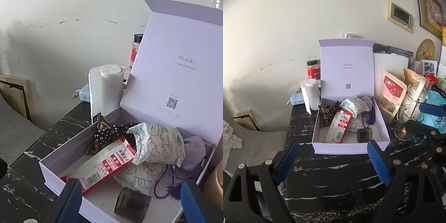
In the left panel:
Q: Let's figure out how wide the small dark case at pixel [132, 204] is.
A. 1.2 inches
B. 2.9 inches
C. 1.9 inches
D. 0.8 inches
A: C.
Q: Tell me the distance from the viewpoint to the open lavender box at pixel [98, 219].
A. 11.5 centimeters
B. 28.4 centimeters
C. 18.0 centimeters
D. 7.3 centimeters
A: B.
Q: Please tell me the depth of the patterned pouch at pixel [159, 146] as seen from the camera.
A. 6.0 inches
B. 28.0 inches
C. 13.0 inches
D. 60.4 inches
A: C.
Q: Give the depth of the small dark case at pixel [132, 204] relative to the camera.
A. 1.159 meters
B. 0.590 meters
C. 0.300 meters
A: C.
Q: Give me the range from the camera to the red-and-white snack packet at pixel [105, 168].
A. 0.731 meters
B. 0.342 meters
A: B.
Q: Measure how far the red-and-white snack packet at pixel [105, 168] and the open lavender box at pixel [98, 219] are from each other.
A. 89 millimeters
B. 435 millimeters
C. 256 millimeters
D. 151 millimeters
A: A.
